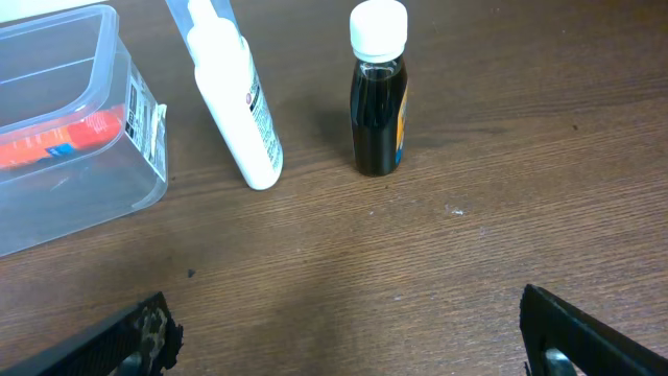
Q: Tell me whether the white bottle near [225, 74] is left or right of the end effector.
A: Confirmed: left.
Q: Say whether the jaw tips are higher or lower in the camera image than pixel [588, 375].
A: The jaw tips are higher in the camera image.
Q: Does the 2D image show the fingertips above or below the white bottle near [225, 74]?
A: In the 2D image, the fingertips are below the white bottle near [225, 74].
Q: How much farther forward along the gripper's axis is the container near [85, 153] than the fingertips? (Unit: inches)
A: Approximately 4.7 in.
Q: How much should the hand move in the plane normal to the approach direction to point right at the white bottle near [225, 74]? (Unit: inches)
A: The gripper should go 2.3 in left and 2.0 in up.
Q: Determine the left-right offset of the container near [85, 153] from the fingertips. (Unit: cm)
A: Something like 14.8 cm left.
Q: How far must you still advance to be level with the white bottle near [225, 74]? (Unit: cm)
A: The white bottle near [225, 74] is 11.9 cm ahead.
